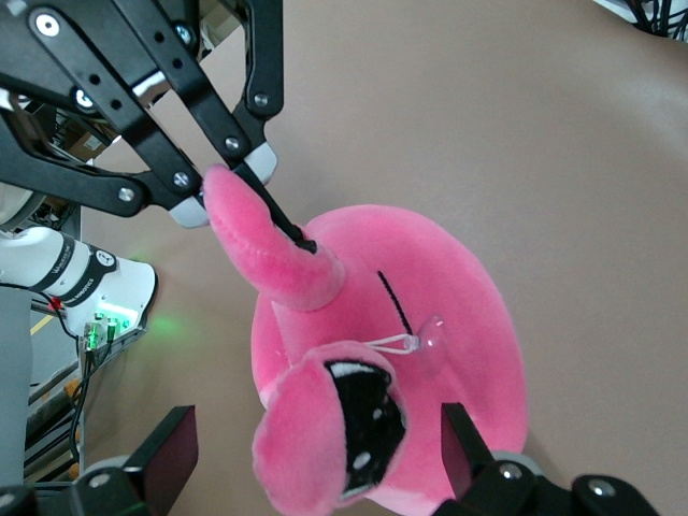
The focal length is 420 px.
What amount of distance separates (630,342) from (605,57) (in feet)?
1.371

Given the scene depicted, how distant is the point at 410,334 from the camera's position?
0.207 m

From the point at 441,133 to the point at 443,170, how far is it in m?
0.075

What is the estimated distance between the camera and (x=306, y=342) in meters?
0.199

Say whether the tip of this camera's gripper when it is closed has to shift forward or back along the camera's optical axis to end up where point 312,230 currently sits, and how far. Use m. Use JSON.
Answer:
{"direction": "forward", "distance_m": 0.062}

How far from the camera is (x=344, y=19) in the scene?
95.1cm

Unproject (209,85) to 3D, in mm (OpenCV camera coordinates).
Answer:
(-56, -71, 170)

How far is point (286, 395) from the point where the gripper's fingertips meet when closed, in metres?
0.015

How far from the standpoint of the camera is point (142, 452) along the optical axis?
11.7 centimetres

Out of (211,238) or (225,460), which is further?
(211,238)

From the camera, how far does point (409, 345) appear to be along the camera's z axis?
0.673ft

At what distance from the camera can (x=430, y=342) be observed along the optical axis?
20.7 cm

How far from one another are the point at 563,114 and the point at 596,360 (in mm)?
351

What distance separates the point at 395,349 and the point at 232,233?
9.3cm

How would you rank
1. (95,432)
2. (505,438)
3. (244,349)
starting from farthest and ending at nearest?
(95,432) > (244,349) > (505,438)

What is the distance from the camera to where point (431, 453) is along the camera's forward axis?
19.7 centimetres

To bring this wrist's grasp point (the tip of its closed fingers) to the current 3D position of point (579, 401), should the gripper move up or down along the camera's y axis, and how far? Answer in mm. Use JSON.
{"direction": "down", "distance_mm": 94}

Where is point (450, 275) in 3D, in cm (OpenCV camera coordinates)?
(5.4, 0.8, 21.6)

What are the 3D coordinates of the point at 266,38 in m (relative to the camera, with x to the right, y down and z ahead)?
(-0.034, -0.094, 0.175)

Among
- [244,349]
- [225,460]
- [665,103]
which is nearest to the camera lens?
[665,103]

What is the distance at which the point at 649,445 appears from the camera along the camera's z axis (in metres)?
0.406

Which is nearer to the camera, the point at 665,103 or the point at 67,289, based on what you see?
the point at 665,103

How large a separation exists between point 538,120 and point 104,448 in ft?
3.051

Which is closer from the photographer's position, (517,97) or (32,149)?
(32,149)

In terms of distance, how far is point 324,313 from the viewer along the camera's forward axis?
20.2cm

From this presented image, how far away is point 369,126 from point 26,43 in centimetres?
66.2

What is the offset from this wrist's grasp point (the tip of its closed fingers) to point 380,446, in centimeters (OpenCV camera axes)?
(2.5, 1.8, 0.9)
